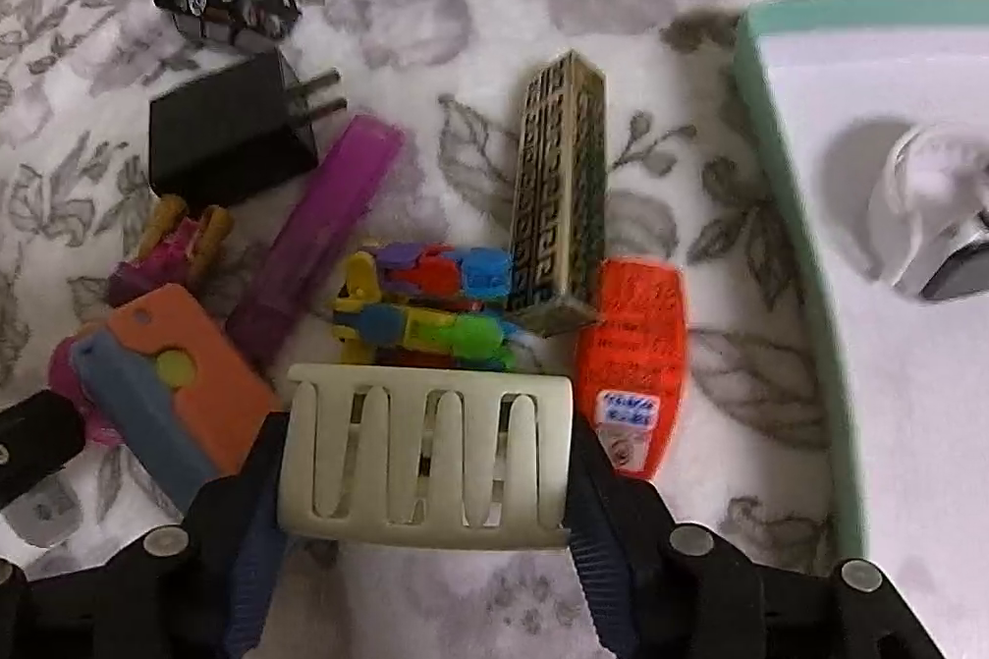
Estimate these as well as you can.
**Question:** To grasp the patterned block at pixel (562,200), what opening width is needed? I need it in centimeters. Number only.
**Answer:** 2.4

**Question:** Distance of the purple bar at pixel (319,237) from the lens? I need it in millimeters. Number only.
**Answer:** 177

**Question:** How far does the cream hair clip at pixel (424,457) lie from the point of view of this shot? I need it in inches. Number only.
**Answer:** 4.0

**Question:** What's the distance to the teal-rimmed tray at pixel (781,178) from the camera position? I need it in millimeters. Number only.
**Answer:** 134

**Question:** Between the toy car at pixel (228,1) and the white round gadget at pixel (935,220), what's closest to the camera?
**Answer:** white round gadget

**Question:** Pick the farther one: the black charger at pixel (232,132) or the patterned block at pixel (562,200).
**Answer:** black charger

